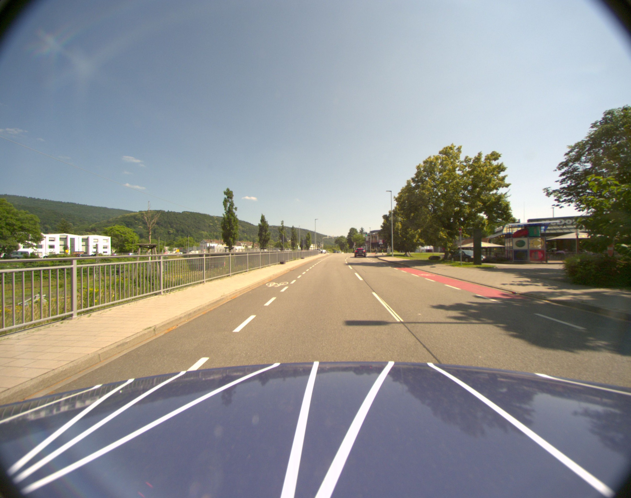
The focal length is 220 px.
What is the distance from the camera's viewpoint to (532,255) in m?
22.1

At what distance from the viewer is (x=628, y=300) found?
19.9 ft

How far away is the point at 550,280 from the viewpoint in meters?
10.5

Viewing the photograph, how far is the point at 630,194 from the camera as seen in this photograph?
803 cm

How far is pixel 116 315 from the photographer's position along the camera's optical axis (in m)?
5.43

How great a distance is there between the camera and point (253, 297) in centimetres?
801

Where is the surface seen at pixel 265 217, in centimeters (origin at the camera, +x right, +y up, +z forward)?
(-537, 352, 2324)

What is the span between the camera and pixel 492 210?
61.4 ft

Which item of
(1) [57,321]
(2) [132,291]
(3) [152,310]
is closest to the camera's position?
(1) [57,321]

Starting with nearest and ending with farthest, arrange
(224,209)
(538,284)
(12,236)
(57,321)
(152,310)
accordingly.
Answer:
(57,321), (152,310), (538,284), (224,209), (12,236)

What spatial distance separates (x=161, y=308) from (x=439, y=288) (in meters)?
9.83

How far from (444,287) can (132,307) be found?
10870mm

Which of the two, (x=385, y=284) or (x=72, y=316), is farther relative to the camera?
(x=385, y=284)

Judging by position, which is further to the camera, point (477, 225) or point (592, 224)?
point (477, 225)

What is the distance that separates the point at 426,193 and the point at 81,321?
842 inches

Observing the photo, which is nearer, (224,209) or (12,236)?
(224,209)

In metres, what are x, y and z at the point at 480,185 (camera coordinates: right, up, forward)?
(14.35, 5.75, 19.36)

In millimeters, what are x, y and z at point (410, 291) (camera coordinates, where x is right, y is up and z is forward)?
(3607, -1531, 8518)

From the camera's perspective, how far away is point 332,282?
35.5ft

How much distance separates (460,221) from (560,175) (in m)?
6.70

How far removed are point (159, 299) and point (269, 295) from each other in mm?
3458

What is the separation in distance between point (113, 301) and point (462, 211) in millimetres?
23861

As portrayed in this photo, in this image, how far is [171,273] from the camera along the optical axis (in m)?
7.76
